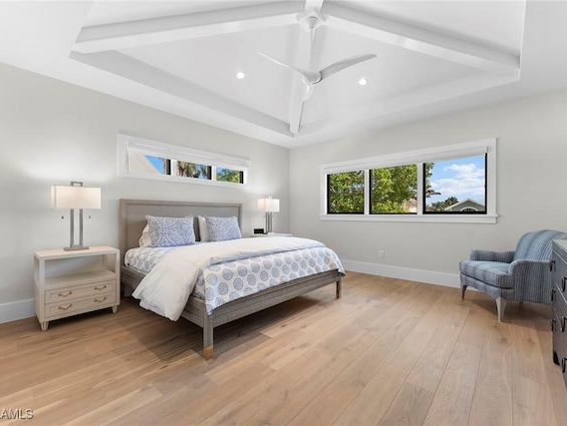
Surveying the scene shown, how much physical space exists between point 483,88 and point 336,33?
189 cm

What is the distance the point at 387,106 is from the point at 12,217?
4.80 metres

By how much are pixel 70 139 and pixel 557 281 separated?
15.4 feet

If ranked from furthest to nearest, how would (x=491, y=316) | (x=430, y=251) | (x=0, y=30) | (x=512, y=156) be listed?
(x=430, y=251) > (x=512, y=156) > (x=491, y=316) > (x=0, y=30)

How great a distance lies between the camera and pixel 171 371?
1894mm

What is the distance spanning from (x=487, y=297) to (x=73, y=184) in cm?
523

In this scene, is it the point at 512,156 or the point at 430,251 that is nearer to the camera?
the point at 512,156

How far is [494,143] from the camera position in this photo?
142 inches

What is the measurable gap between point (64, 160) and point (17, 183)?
485 mm

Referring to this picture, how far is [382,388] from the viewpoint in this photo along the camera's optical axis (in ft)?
5.69

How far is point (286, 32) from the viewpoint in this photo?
9.99 feet

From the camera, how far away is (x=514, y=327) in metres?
2.63

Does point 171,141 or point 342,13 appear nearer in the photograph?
point 342,13

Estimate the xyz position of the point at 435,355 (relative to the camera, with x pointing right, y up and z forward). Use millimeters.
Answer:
(1207, -1129, 2131)

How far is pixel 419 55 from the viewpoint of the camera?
313 centimetres

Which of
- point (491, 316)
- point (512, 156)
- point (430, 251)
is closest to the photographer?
point (491, 316)

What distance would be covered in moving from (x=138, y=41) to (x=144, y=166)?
5.52ft

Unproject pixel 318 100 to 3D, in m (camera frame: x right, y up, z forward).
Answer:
(0.57, 1.83, 4.38)

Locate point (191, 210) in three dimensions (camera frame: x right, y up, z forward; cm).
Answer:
(-144, 5, 421)

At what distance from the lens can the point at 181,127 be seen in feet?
13.7

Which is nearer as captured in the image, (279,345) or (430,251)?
(279,345)

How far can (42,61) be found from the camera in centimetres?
271

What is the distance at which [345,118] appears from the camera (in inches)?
176
